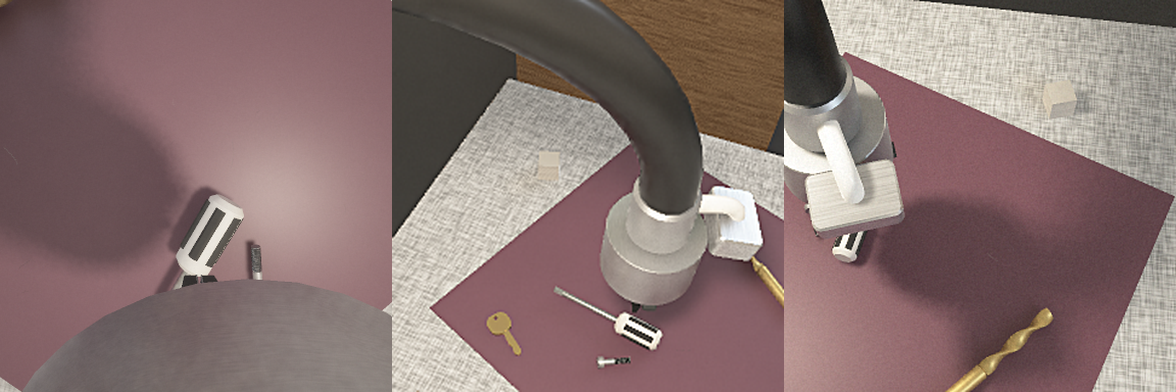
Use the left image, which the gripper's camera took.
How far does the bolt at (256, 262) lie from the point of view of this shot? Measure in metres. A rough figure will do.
Looks like 0.17 m.
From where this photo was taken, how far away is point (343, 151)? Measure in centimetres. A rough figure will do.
Maybe 16 cm.
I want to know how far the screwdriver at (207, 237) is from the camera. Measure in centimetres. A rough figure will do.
The camera is 15 cm from the screwdriver at (207, 237).
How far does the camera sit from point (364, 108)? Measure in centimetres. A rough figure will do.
Roughly 16 cm.
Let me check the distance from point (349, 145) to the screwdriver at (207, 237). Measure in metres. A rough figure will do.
Somewhere around 0.10 m.
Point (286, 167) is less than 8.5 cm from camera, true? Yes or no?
No.
